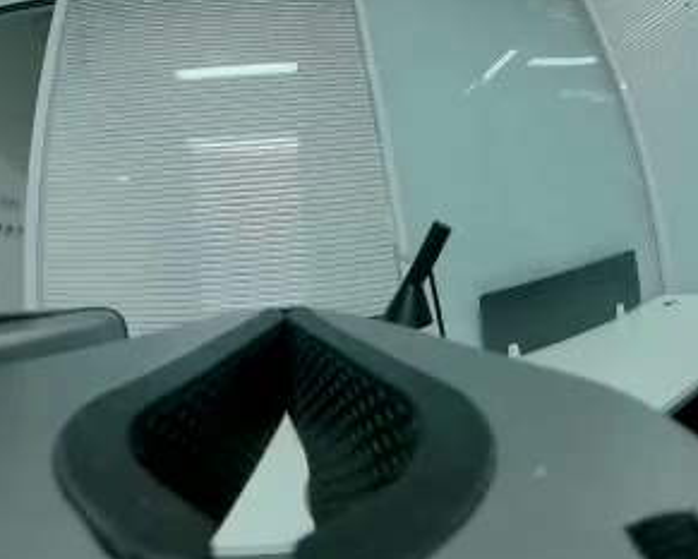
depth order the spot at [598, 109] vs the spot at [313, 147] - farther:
the spot at [598, 109]
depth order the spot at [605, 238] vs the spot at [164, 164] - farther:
the spot at [605, 238]
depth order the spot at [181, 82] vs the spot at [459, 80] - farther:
the spot at [459, 80]
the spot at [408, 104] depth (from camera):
1.21 meters
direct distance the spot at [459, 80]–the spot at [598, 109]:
0.71 meters
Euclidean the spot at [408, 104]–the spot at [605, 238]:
0.98 meters
